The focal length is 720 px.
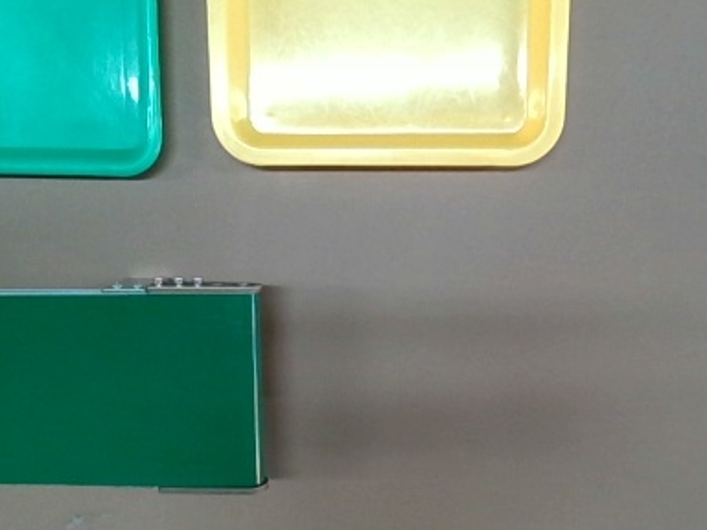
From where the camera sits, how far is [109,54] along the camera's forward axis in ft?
1.875

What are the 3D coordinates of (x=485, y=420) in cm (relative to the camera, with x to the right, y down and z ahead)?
(11.1, 13.1, 59.0)

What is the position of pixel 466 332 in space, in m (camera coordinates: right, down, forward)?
(0.093, 0.056, 0.582)

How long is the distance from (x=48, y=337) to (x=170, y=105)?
0.658 feet

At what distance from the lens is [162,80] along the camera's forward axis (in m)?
0.572

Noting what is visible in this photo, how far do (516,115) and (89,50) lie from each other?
33.6 centimetres

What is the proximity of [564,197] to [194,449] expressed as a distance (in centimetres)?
34.9

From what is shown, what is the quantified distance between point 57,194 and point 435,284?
1.027ft

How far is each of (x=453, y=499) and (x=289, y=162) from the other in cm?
31.4

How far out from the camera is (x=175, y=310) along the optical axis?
20.64 inches

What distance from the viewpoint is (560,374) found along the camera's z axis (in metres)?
0.582

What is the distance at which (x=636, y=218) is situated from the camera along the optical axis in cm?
56.5

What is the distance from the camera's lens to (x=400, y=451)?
597mm

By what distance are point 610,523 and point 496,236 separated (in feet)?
0.888

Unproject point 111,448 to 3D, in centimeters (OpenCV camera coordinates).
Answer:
(-18.3, 13.9, 53.7)

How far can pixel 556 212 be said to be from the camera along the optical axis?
1.862 ft

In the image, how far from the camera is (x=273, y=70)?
567 millimetres

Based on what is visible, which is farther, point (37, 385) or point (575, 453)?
point (575, 453)

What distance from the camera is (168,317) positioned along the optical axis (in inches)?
20.66

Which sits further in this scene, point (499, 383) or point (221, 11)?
point (499, 383)

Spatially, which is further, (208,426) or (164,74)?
(164,74)
